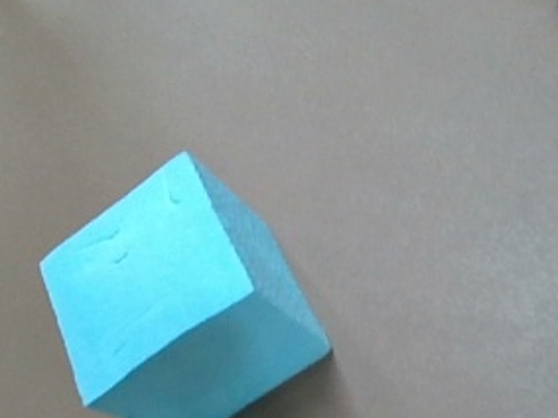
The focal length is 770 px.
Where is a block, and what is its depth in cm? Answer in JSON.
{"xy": [184, 316], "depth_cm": 22.2}
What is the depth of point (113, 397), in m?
0.23
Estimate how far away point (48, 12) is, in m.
0.40
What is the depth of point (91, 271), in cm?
24.5
